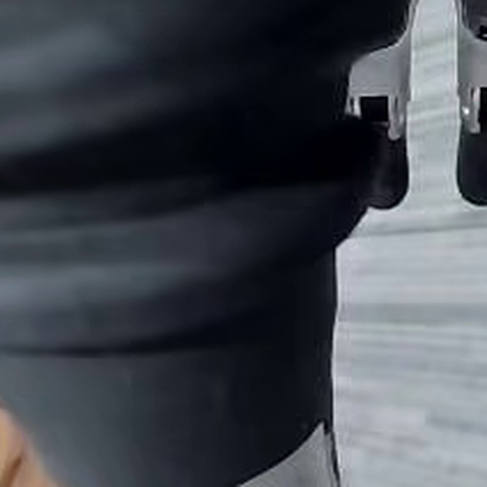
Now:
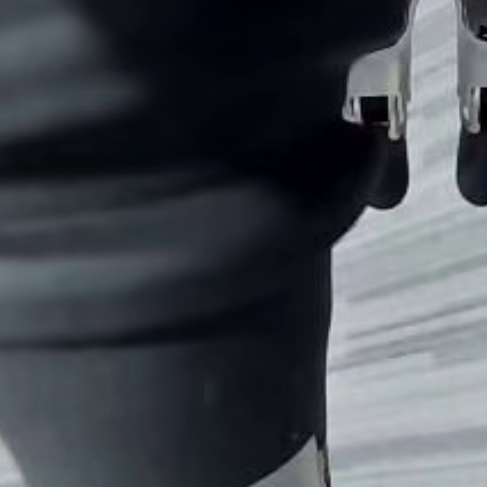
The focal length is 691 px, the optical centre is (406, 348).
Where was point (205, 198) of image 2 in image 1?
on the gripper
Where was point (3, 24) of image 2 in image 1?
on the gripper
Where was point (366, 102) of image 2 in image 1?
on the gripper
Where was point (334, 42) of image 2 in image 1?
on the gripper
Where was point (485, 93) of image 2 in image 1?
on the gripper
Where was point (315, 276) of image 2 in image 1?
on the gripper
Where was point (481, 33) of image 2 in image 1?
on the gripper
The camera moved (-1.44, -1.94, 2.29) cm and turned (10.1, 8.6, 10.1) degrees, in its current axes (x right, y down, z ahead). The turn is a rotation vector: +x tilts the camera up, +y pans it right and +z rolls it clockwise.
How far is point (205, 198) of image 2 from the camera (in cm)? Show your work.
Same point in image 1: it moves with the camera, so can't triangulate
Depth ≈ 5.3 cm
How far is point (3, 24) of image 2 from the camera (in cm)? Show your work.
Same point in image 1: it moves with the camera, so can't triangulate
Depth ≈ 4.1 cm
